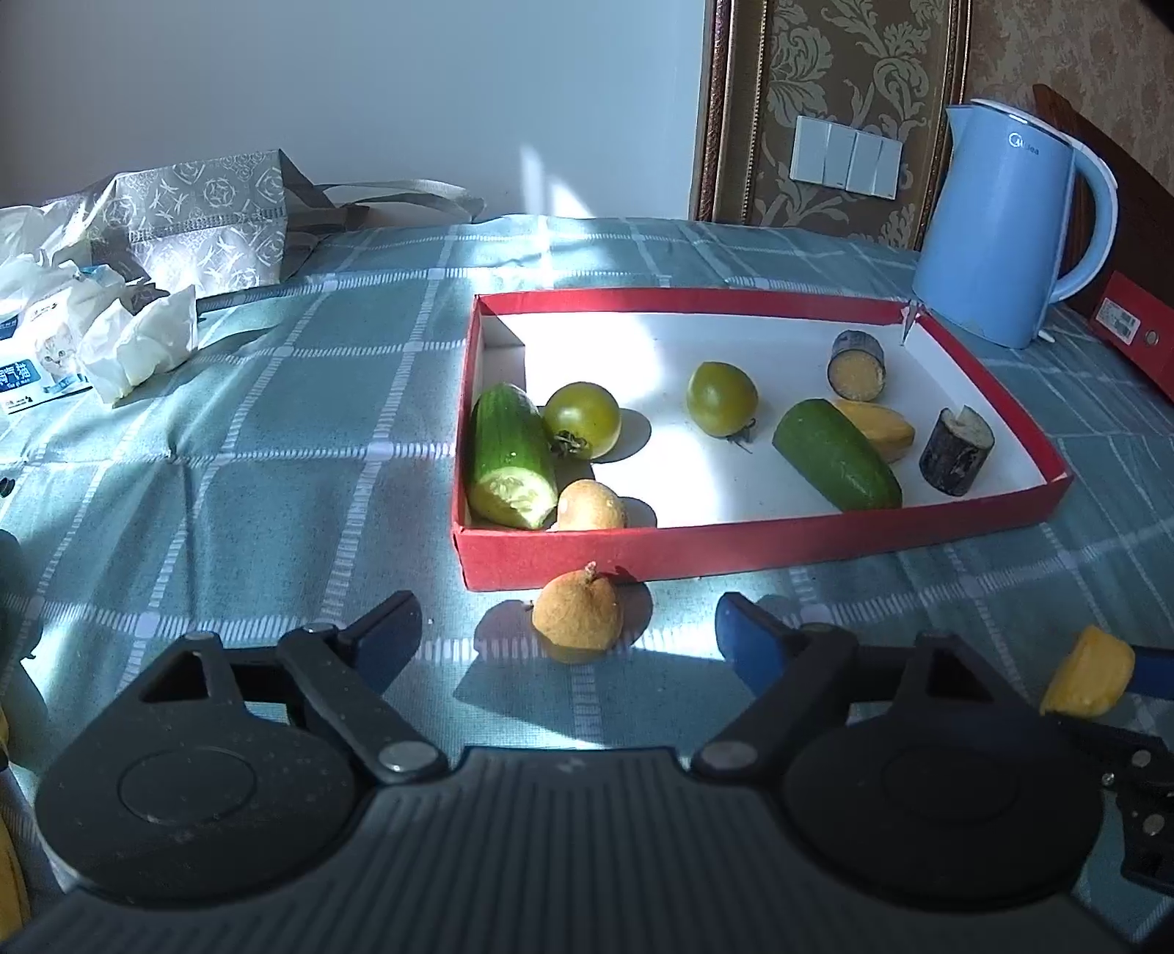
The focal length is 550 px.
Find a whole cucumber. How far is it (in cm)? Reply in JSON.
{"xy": [817, 439], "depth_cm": 22.1}
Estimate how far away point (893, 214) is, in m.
0.62
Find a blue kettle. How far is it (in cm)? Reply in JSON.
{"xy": [992, 246], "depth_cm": 36.4}
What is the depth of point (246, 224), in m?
0.37
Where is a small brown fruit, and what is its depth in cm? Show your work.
Position in the image: (577, 607)
Endpoints: (537, 630), (617, 599)
Span in the image = √((617 − 537)² + (630 − 599)²) = 86 px
True span ≈ 2.7 cm
Distance from the camera = focal length × true span / span in the image = 550 × 2.7 / 86 = 17.3 cm
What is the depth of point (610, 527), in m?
0.19
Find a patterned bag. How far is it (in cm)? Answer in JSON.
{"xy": [230, 223], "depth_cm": 36.7}
